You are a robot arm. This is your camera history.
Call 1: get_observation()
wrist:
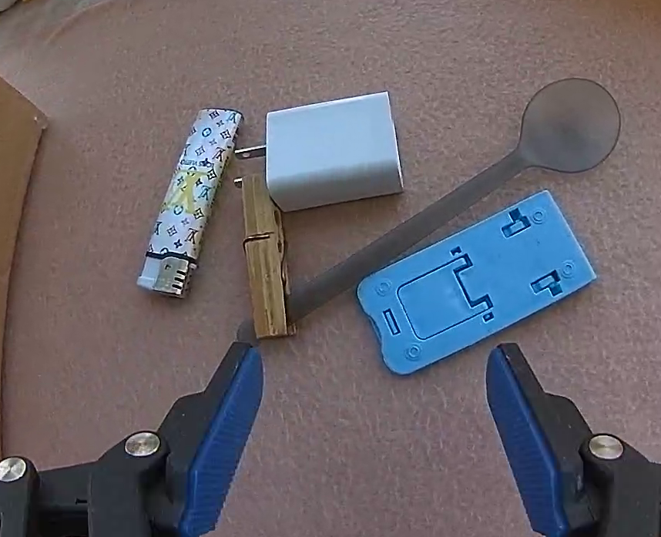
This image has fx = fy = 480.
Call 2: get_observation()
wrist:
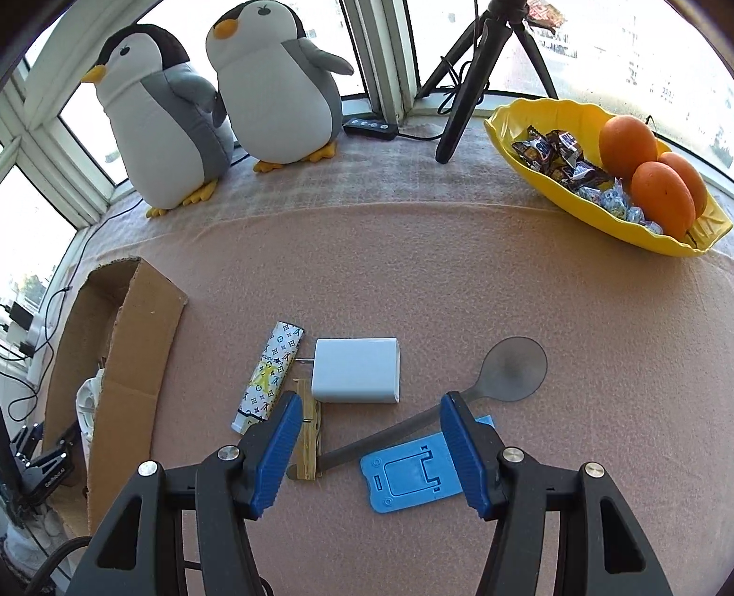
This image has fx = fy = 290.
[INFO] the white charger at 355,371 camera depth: 15 centimeters
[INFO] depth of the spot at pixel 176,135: 26 centimeters
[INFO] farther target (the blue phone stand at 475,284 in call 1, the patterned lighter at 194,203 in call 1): the patterned lighter
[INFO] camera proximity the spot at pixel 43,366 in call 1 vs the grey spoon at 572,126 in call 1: the grey spoon at 572,126 in call 1
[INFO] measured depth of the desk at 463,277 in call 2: 19 centimeters
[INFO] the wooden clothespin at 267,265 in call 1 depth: 17 centimeters
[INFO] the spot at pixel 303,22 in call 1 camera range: 21 centimeters
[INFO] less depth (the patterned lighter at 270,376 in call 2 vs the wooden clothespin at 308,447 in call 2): the wooden clothespin
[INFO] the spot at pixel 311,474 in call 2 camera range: 14 centimeters
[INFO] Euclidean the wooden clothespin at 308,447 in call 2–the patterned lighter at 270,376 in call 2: 5 centimeters
